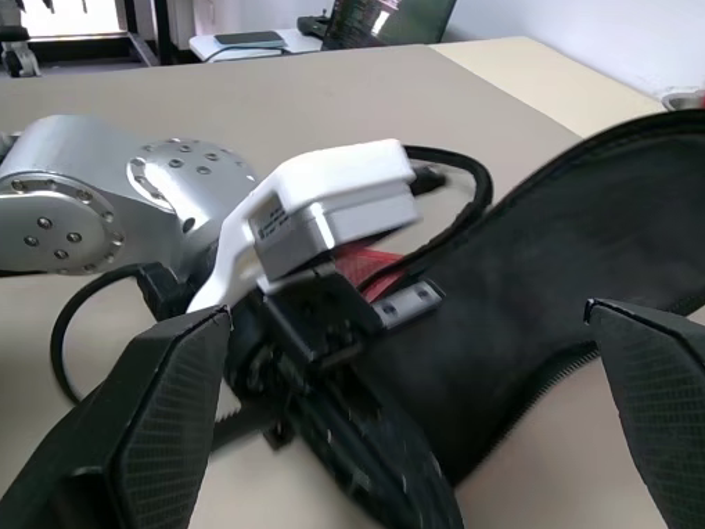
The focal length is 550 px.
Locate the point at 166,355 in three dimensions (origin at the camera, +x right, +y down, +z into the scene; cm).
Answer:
(-2.6, 1.3, 7.5)

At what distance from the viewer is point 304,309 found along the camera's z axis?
7.59 inches

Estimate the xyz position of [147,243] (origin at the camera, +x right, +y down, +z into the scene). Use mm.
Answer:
(-85, -9, 224)

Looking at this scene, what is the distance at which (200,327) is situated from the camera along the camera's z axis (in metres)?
0.088

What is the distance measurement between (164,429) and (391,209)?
10.5 cm

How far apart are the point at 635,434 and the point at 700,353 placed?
2.1 cm

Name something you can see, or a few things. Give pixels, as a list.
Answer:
- case (605, 245)

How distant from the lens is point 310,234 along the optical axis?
0.151 m

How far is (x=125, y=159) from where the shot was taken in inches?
8.89

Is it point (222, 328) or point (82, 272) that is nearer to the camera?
point (222, 328)

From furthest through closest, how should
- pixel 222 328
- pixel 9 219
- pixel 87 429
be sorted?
pixel 9 219, pixel 222 328, pixel 87 429

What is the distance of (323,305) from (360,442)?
0.162ft

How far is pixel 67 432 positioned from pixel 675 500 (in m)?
0.083

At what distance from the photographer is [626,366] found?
9.2 centimetres

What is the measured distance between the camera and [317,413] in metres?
0.188

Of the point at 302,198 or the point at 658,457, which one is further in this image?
the point at 302,198

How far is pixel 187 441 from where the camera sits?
7.9cm

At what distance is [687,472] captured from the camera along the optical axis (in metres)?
0.074
